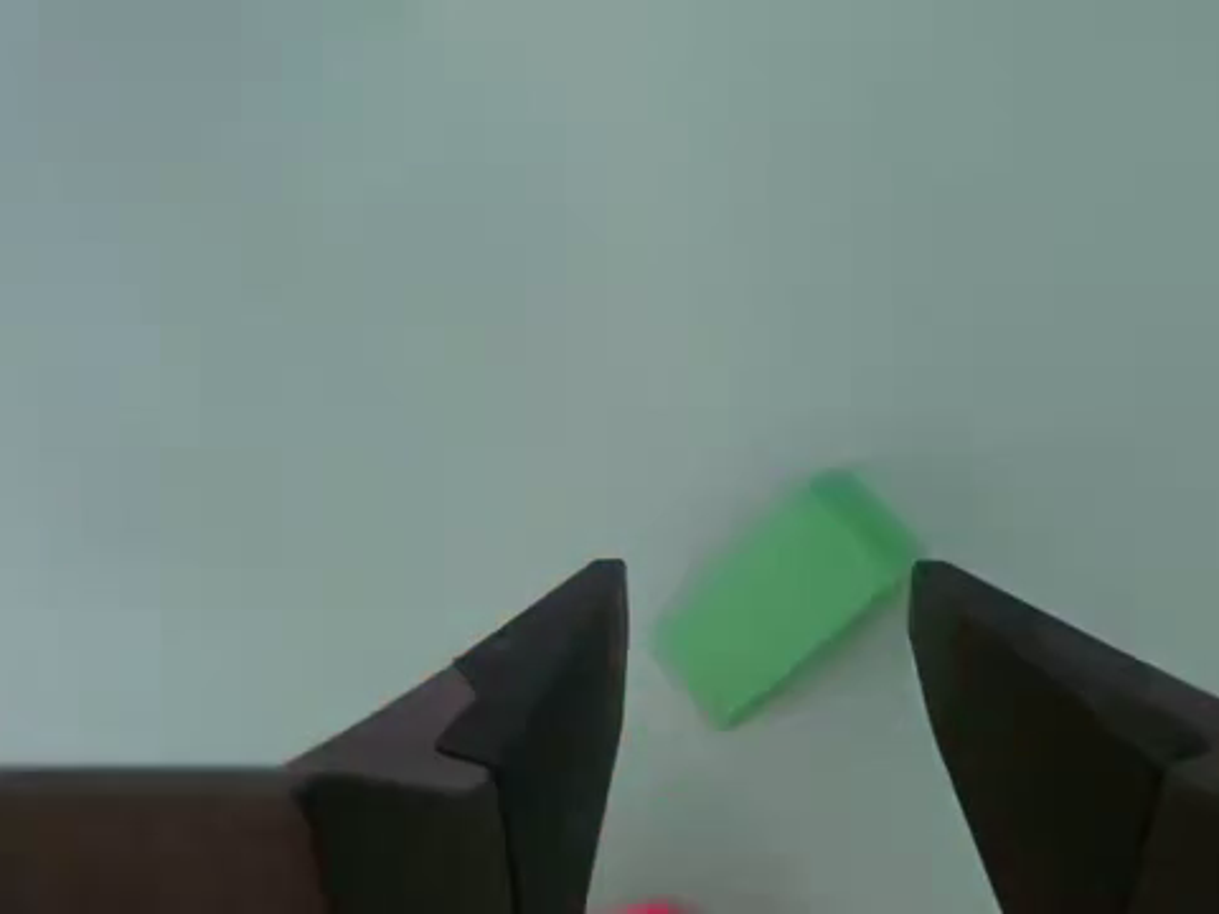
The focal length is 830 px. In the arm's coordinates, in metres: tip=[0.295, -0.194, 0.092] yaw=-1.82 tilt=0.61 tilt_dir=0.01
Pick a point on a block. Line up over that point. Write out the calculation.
Block: pixel (783, 592)
Where the gripper would land: (803, 631)
Error right in the picture ≈ -0.004 m
Error up in the picture ≈ 0.008 m
Picture right, in the arm's axes = (cos(yaw), sin(yaw)) = (cos(-1.82), sin(-1.82)) = (-0.247, -0.969)
Picture up, in the arm's axes = (-sin(yaw), cos(yaw)) = (0.969, -0.247)
Move = error right * picture right + error up * picture up = -0.004 * (-0.247, -0.969) + 0.008 * (0.969, -0.247) = (0.009, 0.002) m
New position = tip + move = (0.295, -0.194) + (0.009, 0.002) = (0.304, -0.192) m
Length of the move = sqrt(0.009^2 + 0.002^2) = 0.009 m
Already lined up (within 0.02 m)? 0.009 < 0.02, so yes
